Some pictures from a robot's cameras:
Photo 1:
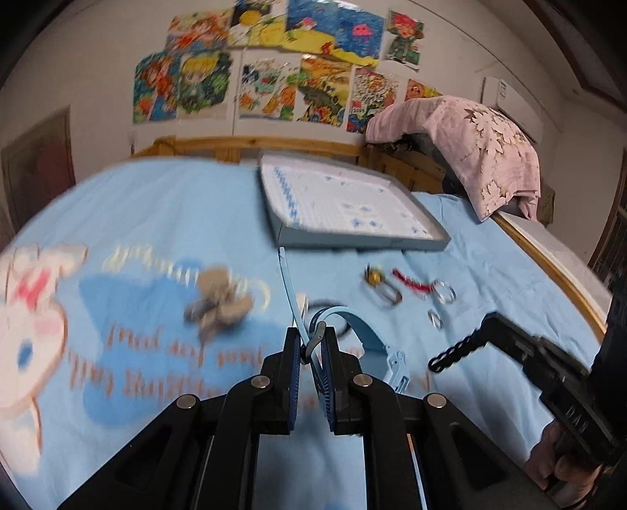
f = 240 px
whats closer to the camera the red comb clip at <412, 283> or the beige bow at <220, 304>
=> the beige bow
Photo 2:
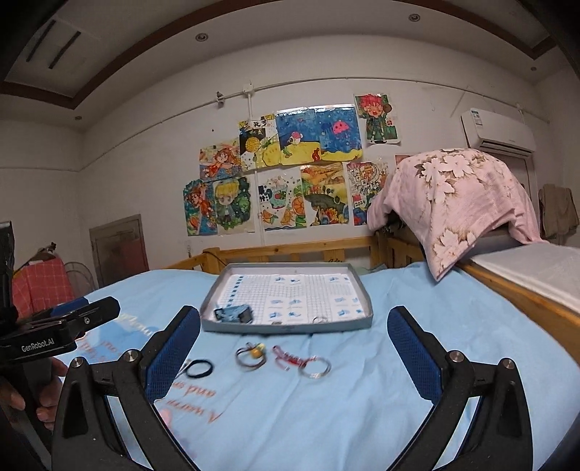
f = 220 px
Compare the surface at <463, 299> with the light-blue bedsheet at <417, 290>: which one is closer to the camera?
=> the surface at <463, 299>
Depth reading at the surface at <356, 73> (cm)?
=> 111.8 cm
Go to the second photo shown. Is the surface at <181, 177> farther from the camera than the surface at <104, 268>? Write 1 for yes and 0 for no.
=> 0
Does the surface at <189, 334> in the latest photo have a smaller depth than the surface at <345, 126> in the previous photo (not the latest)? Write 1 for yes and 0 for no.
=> 1
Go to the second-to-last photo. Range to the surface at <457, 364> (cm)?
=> 22.0 cm
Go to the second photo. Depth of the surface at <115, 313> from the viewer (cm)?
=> 13.3 cm
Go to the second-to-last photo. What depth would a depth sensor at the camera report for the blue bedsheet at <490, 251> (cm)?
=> 41.9 cm
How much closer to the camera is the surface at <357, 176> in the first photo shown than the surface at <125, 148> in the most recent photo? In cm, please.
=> 89.5 cm
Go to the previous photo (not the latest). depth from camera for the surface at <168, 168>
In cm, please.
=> 33.1 cm
